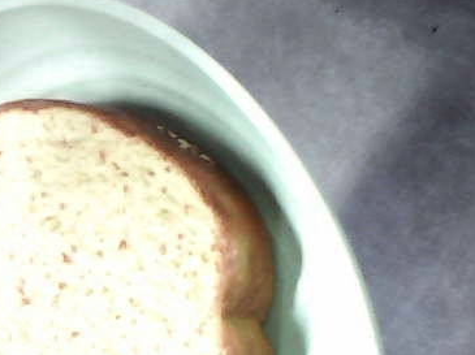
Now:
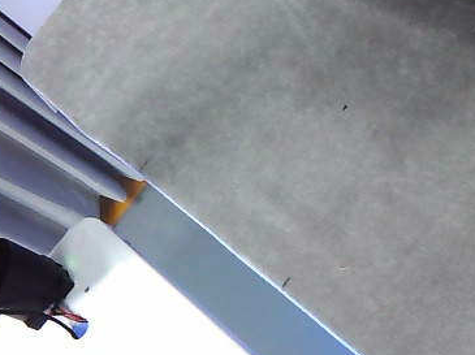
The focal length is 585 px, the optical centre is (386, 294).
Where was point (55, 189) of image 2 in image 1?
hidden
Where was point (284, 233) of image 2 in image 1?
hidden
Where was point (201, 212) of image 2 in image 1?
hidden
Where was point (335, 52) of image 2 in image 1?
[240, 53]
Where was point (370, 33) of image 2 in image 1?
[284, 23]
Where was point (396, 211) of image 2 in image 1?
hidden
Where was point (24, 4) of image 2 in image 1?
out of view
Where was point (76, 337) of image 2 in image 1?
out of view
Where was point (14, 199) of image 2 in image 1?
out of view
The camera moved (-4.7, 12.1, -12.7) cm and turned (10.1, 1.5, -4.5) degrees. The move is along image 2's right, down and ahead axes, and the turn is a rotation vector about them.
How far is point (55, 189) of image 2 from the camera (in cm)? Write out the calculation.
Same point in image 1: hidden, so can't triangulate
Depth by eye ~ 144.6 cm
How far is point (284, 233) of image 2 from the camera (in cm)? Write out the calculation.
Same point in image 1: hidden, so can't triangulate
Depth by eye ~ 46.7 cm
